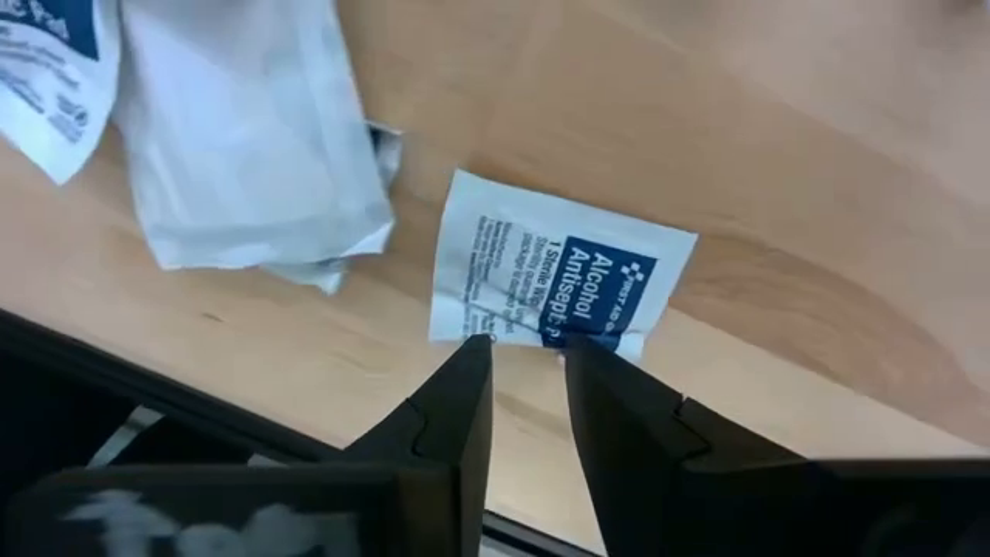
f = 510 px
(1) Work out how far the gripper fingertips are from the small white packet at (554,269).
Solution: 0.020 meters
